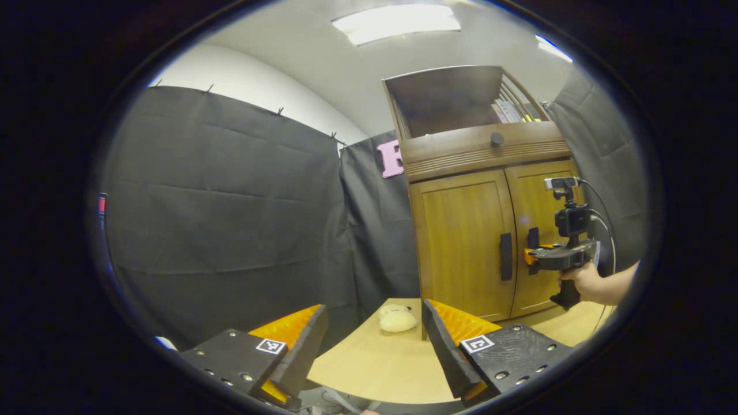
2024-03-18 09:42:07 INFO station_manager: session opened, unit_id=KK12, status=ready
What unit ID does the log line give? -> KK12
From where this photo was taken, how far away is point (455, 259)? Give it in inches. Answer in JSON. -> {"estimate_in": 17}
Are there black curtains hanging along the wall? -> Yes, black curtains hang along the wall.
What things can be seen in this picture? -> A wooden cabinet, dark drapes, a pink letter, a pale rounded object, a table, gripper jaws, and a hand holding a device.
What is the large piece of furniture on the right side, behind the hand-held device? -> It is a brown wooden cabinet with two doors.
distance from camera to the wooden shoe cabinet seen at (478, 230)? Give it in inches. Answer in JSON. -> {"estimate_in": 16}
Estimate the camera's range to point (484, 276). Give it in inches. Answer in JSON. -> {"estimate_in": 15}
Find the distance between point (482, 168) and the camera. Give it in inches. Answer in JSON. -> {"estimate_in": 16}
